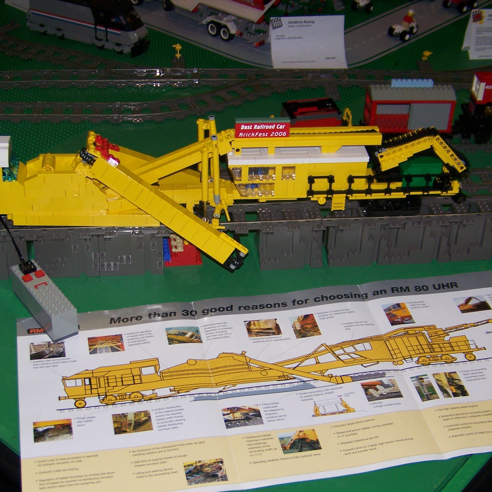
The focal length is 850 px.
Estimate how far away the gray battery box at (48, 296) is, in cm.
101.4
